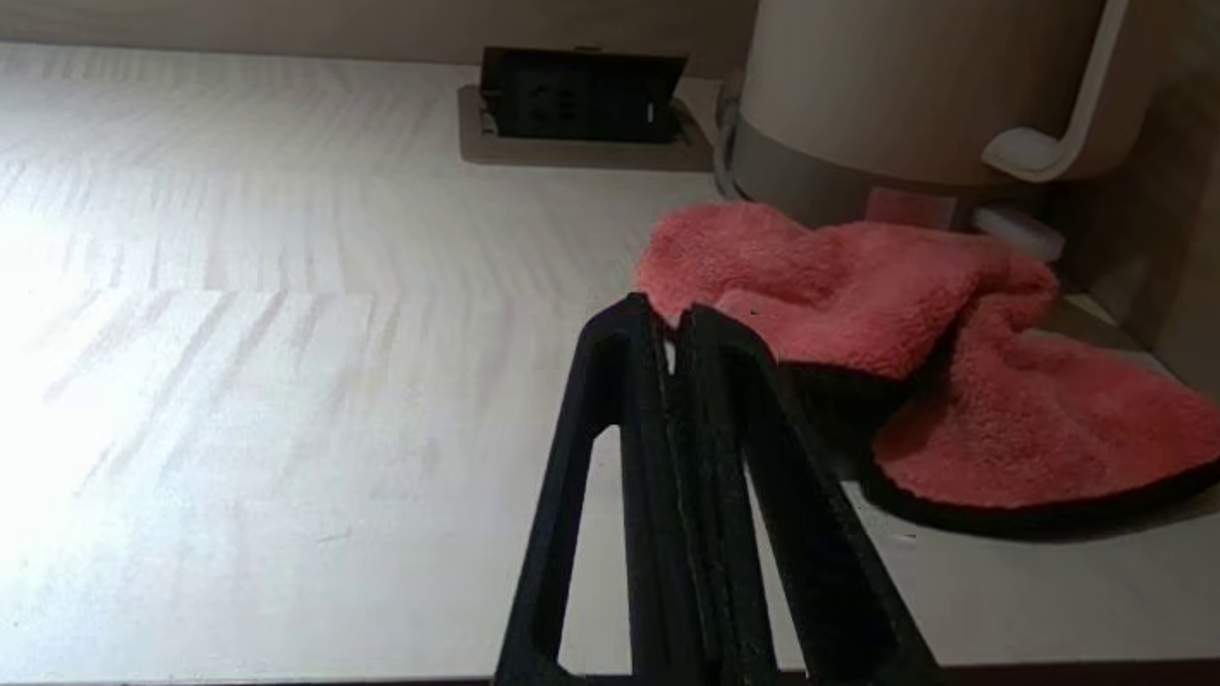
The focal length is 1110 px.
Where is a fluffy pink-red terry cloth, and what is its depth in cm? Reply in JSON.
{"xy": [1040, 437], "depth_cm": 34.7}
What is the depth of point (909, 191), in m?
0.46
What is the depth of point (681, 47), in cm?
72.1
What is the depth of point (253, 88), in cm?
63.6
